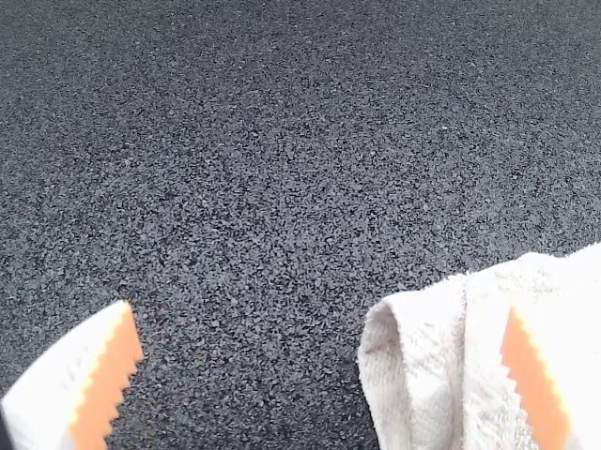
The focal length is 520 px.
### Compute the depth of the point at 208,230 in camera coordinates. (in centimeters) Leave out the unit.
19.9

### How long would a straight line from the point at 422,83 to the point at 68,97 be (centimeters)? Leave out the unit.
18.3

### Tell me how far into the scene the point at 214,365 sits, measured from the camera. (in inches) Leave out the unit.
6.8

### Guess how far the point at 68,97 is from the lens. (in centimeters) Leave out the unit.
22.6

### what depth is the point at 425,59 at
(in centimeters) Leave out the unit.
26.0

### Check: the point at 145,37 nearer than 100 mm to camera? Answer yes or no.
no

